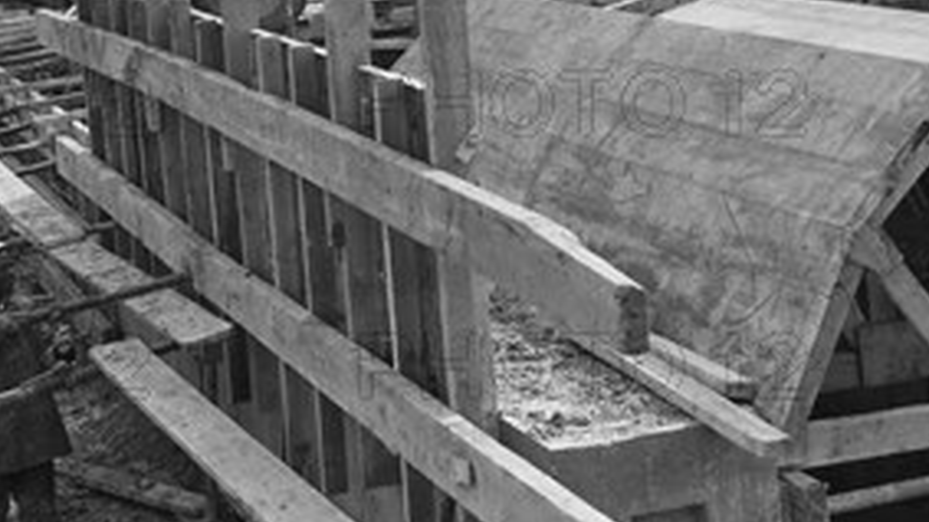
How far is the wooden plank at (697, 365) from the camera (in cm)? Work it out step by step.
Endpoints: (650, 340), (756, 396)
Actual span ≈ 38.0 cm
Span in the image = √((756 - 650)² + (396 - 340)²) = 120 px
Focal length ≈ 1950 px
Distance = focal length · actual span / span in the image = 1950 · 38.0 / 120 = 617.5 cm
